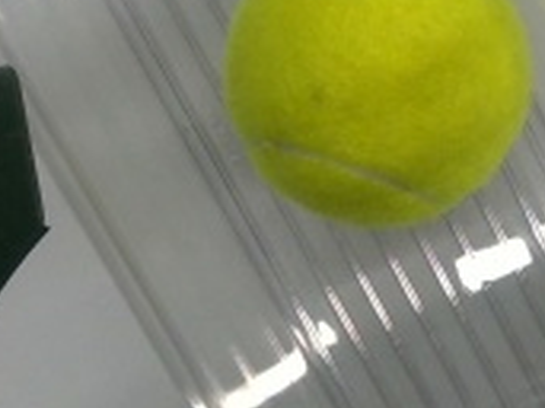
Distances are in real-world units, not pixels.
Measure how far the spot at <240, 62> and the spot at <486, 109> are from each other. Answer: about 5.2 cm
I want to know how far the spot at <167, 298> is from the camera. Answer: about 20.9 cm
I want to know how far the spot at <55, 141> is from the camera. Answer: about 20.2 cm
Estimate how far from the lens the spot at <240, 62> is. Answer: about 14.7 cm
